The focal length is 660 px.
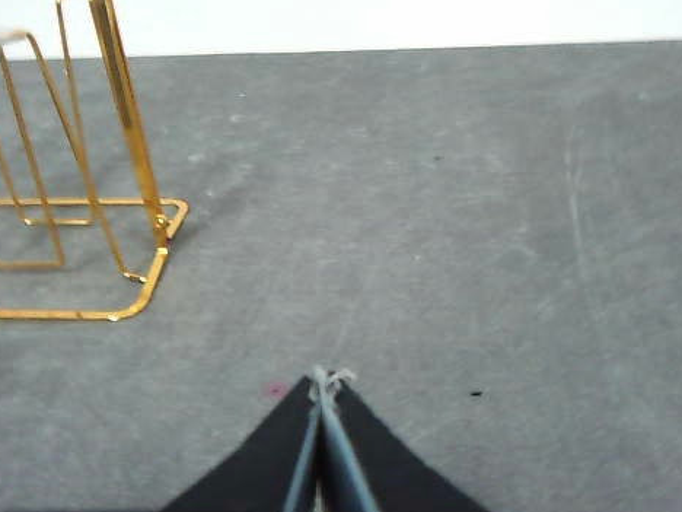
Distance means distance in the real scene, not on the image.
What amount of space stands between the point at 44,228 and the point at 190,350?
16.9cm

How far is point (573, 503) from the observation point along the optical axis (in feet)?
0.793

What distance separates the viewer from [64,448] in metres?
0.270

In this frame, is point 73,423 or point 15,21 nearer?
point 73,423

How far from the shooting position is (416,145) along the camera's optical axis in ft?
1.670

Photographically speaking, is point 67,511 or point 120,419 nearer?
point 67,511

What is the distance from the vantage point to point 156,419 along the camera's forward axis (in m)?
0.282

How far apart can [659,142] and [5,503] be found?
0.473 metres

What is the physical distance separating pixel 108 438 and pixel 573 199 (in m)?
0.313

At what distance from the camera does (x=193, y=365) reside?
1.015ft

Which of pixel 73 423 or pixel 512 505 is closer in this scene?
pixel 512 505

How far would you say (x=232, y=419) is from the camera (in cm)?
28.1

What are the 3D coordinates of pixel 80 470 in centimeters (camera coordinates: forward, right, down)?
(26.1, -10.4, 8.6)

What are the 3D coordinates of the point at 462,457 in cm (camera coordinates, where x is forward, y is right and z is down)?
(26.0, 4.8, 8.0)

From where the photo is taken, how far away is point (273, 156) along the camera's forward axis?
0.500 m

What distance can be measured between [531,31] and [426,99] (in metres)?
0.198

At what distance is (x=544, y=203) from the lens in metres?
0.426

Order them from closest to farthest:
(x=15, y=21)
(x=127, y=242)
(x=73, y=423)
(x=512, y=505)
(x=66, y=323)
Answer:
(x=512, y=505), (x=73, y=423), (x=66, y=323), (x=127, y=242), (x=15, y=21)

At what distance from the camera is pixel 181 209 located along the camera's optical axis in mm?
432

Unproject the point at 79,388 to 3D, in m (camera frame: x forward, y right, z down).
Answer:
(0.299, -0.120, 0.061)

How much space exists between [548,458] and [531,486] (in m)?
0.016

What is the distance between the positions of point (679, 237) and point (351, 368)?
0.712ft

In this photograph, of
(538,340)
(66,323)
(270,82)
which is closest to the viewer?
(538,340)
